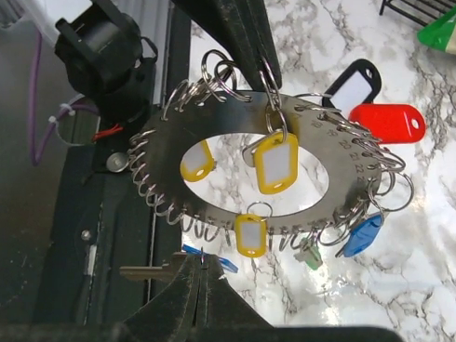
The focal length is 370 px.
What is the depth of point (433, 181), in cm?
39.3
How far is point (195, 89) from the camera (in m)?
0.16
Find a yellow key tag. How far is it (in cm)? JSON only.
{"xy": [276, 154], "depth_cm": 16.9}
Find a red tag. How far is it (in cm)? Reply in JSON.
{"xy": [396, 124], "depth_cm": 18.9}
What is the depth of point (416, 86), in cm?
45.3
